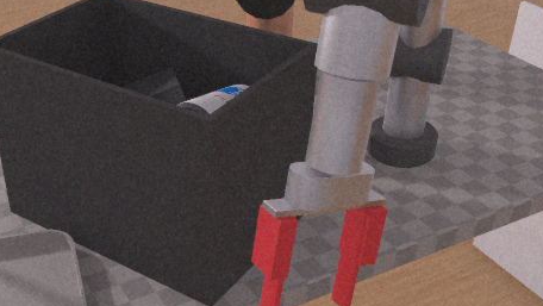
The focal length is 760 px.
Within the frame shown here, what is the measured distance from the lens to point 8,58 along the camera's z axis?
0.769m

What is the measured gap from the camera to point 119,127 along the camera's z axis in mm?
726

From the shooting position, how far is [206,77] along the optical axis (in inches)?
35.40

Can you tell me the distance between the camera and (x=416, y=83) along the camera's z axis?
0.975 metres

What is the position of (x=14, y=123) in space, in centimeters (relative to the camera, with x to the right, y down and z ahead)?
(-28.3, -3.4, 81.4)

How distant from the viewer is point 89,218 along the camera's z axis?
818 mm

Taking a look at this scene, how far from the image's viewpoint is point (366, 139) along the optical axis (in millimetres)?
554

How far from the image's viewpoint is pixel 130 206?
2.531 ft

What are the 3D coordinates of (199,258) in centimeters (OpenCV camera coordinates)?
(-7.2, 10.6, 75.0)

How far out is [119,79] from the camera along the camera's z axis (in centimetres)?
97.7

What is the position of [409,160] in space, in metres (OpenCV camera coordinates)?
(0.177, 0.010, 1.011)

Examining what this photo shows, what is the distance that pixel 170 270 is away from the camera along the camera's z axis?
783 millimetres
